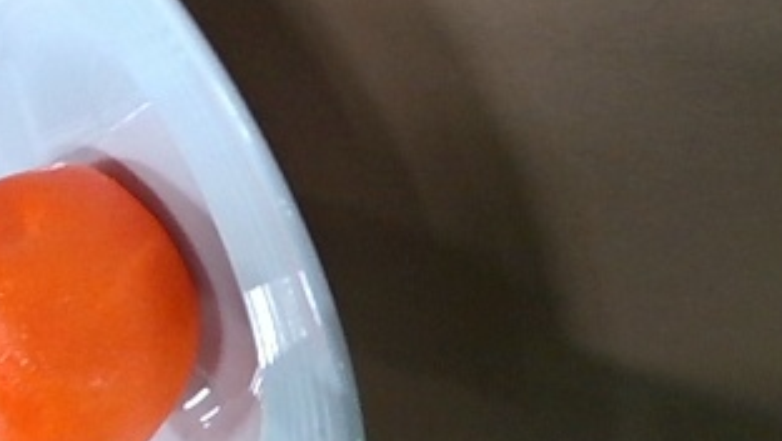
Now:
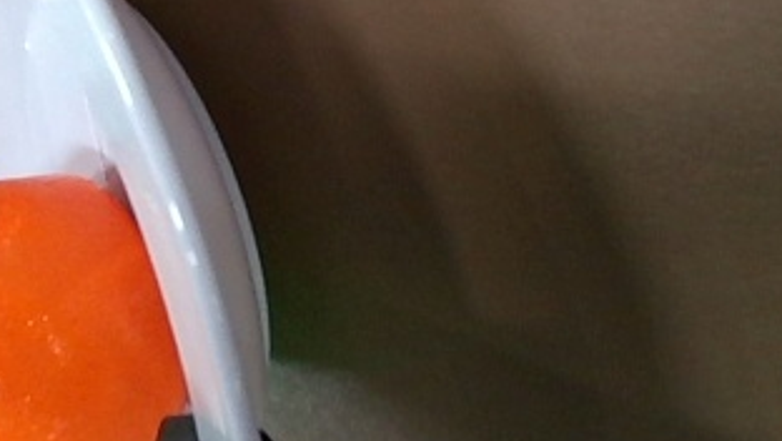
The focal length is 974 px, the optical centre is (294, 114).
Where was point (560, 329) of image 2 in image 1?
[443, 260]
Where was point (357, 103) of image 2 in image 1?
[287, 83]
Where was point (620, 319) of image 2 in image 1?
[490, 250]
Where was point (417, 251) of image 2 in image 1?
[331, 202]
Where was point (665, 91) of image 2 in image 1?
[529, 83]
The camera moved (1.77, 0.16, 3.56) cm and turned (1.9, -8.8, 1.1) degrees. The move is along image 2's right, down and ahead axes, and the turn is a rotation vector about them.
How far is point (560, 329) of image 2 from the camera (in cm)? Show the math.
Same point in image 1: (443, 260)
Lens distortion: small
Without the rotation = (443, 260) rotated by (-1.9, 8.8, -1.1) degrees = (606, 295)
Disparity in x = 606 - 560 = 46 px
Pixels from centre = 606 - 294 = 312 px
Depth = (focal length * move right - pixels from centre * move ahead) / disparity = (974 * 1.77 - 312 * 3.56) / 46 = (1723.98 - 1110.72) / 46 = 613.26 / 46 = 13.3 cm
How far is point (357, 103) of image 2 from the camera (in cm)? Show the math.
Same point in image 1: (287, 83)
Lens distortion: small
Without the rotation = (287, 83) rotated by (-1.9, 8.8, -1.1) degrees = (437, 114)
Disparity in x = 437 - 357 = 80 px
Pixels from centre = 437 - 294 = 143 px
Depth = (focal length * move right - pixels from centre * move ahead) / disparity = (974 * 1.77 - 143 * 3.56) / 80 = (1723.98 - 509.08) / 80 = 1214.9 / 80 = 15.2 cm
